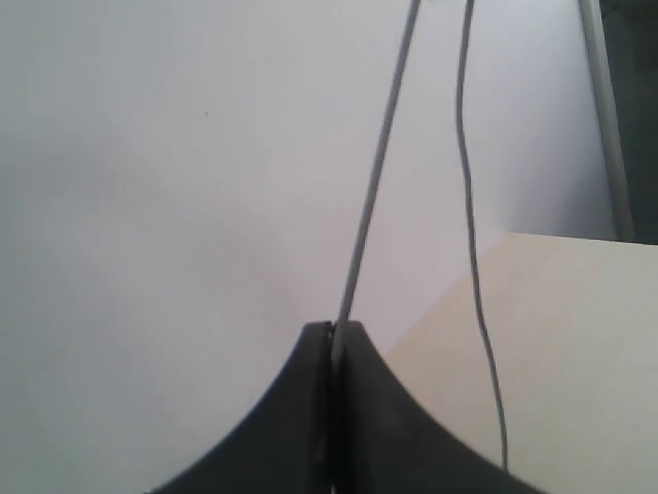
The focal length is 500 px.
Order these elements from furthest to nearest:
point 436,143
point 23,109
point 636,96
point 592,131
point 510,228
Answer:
1. point 636,96
2. point 592,131
3. point 510,228
4. point 436,143
5. point 23,109

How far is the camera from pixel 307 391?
3.41 inches

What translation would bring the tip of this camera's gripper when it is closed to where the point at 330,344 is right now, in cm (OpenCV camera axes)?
(-0.1, -0.8, -1.7)

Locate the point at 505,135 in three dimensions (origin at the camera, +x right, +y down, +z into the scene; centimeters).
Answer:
(40.6, -20.2, 116.1)

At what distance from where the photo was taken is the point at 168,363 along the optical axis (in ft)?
2.191

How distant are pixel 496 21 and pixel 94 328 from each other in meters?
0.988

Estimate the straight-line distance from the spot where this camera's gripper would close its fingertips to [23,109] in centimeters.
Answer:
55.1

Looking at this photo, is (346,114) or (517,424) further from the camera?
(346,114)

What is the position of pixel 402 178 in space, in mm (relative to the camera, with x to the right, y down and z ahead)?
(140, -85, 943)

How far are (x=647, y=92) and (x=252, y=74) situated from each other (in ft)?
10.370

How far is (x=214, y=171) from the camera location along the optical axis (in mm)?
690

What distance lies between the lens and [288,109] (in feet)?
2.501

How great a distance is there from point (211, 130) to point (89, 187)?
0.566ft

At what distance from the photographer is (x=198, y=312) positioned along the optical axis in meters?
0.691

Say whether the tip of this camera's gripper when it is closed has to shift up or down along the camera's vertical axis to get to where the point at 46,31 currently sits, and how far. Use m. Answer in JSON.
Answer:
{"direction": "up", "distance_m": 0.238}

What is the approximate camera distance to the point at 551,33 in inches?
49.91

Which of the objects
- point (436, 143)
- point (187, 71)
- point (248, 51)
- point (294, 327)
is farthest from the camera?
point (436, 143)

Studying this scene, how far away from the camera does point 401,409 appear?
0.264ft

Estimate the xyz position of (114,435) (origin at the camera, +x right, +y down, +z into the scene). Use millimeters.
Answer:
(-262, 260, 630)

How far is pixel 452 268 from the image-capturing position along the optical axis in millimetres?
1070

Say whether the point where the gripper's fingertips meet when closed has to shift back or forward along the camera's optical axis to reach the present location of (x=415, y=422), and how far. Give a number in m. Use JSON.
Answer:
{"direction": "back", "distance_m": 0.044}

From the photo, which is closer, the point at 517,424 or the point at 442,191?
the point at 517,424

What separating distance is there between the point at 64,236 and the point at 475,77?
2.778ft

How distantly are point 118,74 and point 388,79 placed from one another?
468mm

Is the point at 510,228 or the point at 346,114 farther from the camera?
the point at 510,228

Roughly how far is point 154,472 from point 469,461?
0.715 meters

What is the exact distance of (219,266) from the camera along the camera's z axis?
706 mm
